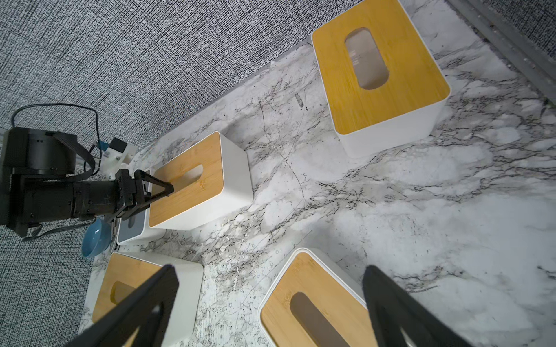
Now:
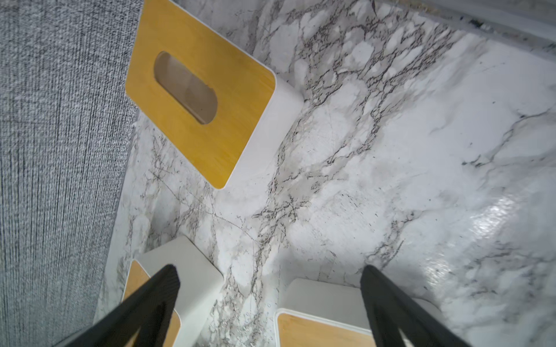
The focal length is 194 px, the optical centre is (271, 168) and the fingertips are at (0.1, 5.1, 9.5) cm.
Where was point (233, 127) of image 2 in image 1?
[386, 103]
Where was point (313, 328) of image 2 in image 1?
[323, 280]
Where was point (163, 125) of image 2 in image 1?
[325, 71]
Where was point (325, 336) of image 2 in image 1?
[328, 293]
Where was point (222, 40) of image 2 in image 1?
[424, 48]
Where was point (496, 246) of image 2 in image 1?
out of view
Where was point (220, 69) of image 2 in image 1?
[407, 63]
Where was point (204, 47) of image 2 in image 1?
[405, 44]
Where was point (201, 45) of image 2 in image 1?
[402, 42]
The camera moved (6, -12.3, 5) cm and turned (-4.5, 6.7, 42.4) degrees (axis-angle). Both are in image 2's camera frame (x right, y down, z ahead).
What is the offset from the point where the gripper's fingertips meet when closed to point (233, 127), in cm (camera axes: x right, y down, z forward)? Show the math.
Same point in image 1: (386, 103)
Lens distortion: small
Corrected for the turn = (386, 103) rotated by (4.5, -6.7, -42.4) degrees = (286, 36)
Parallax in y = 36 - 127 = -91 px
Pixels from centre = 36 - 168 = -132 px
Depth = (focal length * move down - pixels from centre * move ahead) / parallax = (194 * (-12.3) - (-132) * 5) / (-91) = (-2386.2 - (-660)) / (-91) = -1726.2 / (-91) = 19.0 cm
Right of the camera: about -3.6 cm
Down from the camera: about -3.7 cm
From the fingertips = (right, down, depth) - fingertips = (-3.6, -3.7, 19.0) - (0.1, 5.1, 9.5) = (-3.7, -8.8, 9.5) cm
Between the fingers? no
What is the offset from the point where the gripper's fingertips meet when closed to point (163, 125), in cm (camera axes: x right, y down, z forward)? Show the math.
Same point in image 1: (325, 71)
Lens distortion: small
Corrected for the turn = (325, 71) rotated by (4.5, -6.7, -42.4) degrees = (217, 49)
Parallax in y = 49 - 125 = -76 px
Pixels from centre = 49 - 168 = -119 px
Depth = (focal length * move down - pixels from centre * move ahead) / parallax = (194 * (-12.3) - (-119) * 5) / (-76) = (-2386.2 - (-595)) / (-76) = -1791.2 / (-76) = 23.6 cm
Right of the camera: about -13.0 cm
Down from the camera: about -4.9 cm
From the fingertips = (right, down, depth) - fingertips = (-13.0, -4.9, 23.6) - (0.1, 5.1, 9.5) = (-13.1, -10.0, 14.1) cm
Between the fingers? no
